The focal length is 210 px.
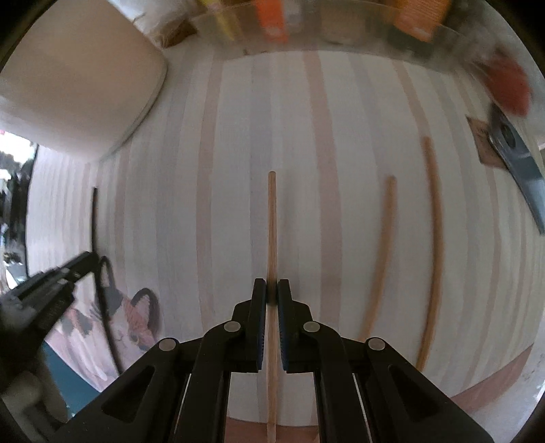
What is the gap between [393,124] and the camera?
4.34 inches

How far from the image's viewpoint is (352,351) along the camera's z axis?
0.07 meters

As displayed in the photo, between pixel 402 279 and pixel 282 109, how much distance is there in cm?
13.2

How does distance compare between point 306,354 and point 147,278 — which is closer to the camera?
point 306,354

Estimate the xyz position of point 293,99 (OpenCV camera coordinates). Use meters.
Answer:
(0.011, -0.085, 0.117)

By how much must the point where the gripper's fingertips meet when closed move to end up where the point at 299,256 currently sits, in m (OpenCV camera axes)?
(0.012, -0.021, -0.011)

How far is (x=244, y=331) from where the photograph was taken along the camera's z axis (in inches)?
3.01

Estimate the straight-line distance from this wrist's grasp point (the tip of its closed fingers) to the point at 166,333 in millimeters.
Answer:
96

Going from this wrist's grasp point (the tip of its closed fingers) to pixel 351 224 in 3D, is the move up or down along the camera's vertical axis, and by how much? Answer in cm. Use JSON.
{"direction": "up", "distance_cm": 3.9}

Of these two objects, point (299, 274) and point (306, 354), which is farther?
point (299, 274)

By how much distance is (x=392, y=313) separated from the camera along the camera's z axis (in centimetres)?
11.2

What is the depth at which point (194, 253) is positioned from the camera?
12.5 centimetres

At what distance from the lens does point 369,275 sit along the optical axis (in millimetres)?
114

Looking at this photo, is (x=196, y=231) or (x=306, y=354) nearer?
(x=306, y=354)

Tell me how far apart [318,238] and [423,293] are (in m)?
0.08

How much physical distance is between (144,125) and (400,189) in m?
0.20

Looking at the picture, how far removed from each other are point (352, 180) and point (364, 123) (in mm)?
41

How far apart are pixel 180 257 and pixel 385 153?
0.485ft

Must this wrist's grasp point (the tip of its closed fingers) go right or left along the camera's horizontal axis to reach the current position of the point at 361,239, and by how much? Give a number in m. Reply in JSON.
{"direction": "right", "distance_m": 0.049}

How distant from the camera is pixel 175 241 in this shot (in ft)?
0.41

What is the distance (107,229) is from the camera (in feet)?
0.44

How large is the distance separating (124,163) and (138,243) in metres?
0.07

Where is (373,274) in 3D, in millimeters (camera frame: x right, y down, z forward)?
(59, 27, 114)

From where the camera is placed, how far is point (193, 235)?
0.410 ft

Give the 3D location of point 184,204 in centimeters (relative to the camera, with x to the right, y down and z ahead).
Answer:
(-5.9, -1.6, 12.5)
